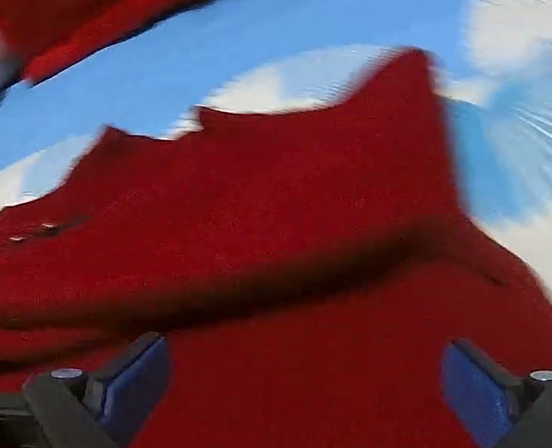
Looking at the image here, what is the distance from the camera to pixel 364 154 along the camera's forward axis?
0.383 metres

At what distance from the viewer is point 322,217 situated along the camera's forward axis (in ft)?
1.152

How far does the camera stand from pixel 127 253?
0.386 metres

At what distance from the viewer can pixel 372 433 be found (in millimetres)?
251

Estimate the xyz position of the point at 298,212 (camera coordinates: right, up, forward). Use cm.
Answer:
(1.4, 0.7, 36.1)

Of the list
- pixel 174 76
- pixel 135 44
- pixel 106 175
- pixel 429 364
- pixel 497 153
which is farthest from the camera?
pixel 135 44

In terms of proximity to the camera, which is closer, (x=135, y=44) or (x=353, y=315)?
(x=353, y=315)

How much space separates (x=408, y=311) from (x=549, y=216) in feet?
0.360

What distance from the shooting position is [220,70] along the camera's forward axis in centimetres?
62.7

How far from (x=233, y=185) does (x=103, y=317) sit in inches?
5.23

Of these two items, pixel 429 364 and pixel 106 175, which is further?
pixel 106 175

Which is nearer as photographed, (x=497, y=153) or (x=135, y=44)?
(x=497, y=153)

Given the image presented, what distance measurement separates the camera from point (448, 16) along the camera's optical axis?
0.536 metres

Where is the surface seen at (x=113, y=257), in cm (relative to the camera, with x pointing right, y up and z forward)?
(-11.3, -2.4, 38.7)

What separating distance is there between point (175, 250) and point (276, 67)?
0.928 feet

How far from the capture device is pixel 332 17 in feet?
2.053

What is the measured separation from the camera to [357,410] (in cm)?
26.3

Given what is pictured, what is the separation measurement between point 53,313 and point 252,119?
219 mm

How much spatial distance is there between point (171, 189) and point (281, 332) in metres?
0.167

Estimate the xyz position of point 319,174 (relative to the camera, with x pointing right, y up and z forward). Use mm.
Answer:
(29, 33, 381)

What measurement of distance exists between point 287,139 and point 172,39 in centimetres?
41.7

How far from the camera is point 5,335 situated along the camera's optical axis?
37.0 cm

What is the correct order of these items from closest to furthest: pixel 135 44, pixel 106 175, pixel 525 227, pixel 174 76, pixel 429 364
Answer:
pixel 429 364, pixel 525 227, pixel 106 175, pixel 174 76, pixel 135 44
